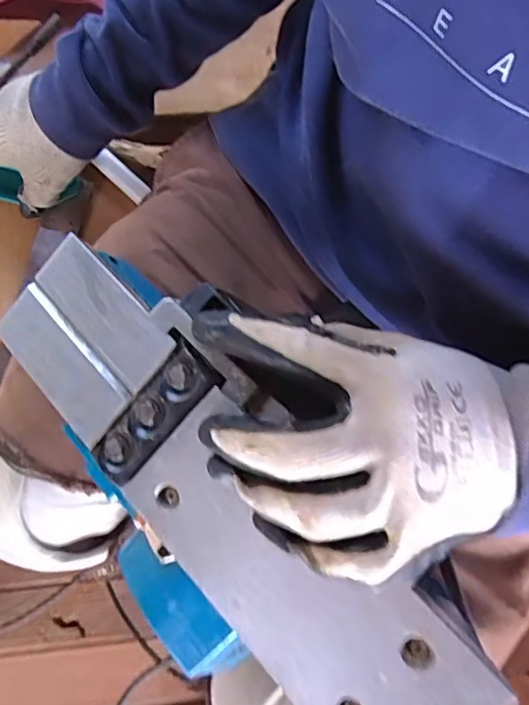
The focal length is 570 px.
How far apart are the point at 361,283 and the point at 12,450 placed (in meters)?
0.238

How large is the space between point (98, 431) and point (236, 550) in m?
0.091

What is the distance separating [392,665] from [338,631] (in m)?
0.023

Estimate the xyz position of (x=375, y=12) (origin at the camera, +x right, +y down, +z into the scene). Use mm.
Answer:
(48, -149, 236)

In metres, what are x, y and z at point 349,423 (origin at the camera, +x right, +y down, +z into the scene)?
(0.032, 0.026, 0.250)

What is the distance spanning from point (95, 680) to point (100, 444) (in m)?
0.566

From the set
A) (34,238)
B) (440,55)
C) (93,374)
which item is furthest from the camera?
(34,238)

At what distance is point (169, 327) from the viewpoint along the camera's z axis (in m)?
0.288

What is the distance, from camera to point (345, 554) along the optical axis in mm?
247

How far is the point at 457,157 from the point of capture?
0.887ft

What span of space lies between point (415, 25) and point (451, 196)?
8.3 centimetres

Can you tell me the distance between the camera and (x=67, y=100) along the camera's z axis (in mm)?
412

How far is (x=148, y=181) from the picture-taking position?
0.534m

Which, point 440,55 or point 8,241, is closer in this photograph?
point 440,55

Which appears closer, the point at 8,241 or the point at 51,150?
the point at 51,150

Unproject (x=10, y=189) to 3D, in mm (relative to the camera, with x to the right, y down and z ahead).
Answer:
(-252, -162, 519)

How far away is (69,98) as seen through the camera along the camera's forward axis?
1.347 ft

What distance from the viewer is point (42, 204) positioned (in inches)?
19.27

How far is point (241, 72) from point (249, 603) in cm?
49.1

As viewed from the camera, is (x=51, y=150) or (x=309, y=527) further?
(x=51, y=150)

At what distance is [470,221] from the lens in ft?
0.922

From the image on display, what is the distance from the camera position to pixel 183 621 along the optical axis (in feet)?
1.000

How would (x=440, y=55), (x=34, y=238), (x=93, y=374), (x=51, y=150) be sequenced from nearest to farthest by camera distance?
(x=440, y=55)
(x=93, y=374)
(x=51, y=150)
(x=34, y=238)
